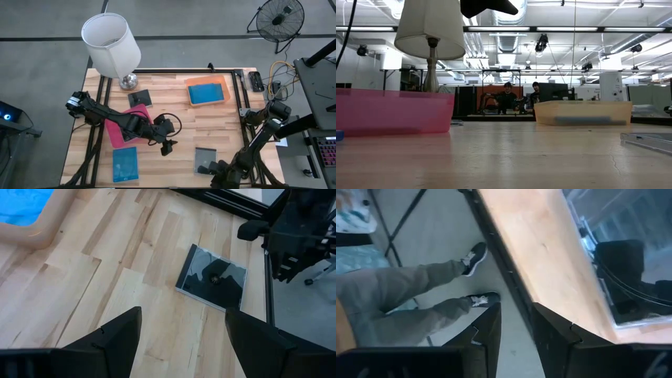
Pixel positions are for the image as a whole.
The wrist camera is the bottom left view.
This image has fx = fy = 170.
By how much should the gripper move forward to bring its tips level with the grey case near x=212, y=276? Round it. Around 26 centimetres forward.
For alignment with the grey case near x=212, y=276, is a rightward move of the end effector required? Yes.
